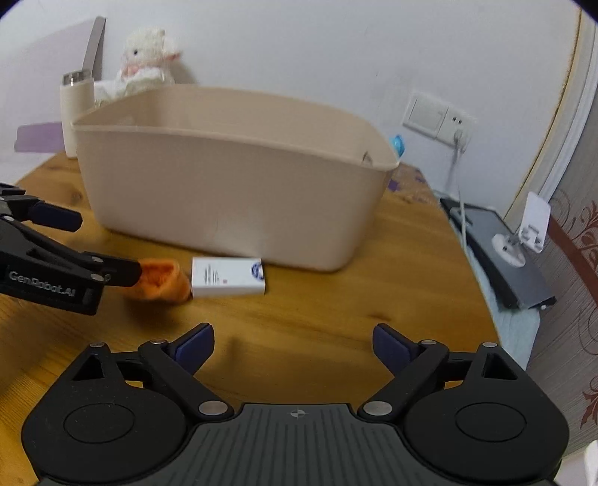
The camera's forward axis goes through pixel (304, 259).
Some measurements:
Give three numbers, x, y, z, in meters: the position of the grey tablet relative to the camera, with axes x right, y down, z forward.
(0.403, -0.057, 0.499)

